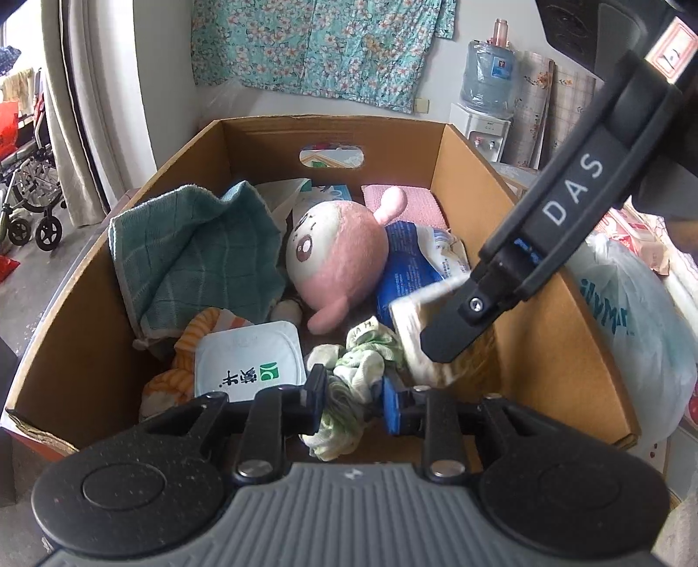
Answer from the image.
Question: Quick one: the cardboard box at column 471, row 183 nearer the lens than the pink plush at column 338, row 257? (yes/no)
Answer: No.

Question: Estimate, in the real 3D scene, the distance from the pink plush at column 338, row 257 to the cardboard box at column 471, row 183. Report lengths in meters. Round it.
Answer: 0.15 m.

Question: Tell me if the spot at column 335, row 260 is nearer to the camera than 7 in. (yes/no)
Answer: No.

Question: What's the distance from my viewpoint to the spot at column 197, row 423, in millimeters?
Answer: 75 mm.

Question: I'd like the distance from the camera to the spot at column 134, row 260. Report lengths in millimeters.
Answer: 178 mm.

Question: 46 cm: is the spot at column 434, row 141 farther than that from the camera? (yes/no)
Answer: No.

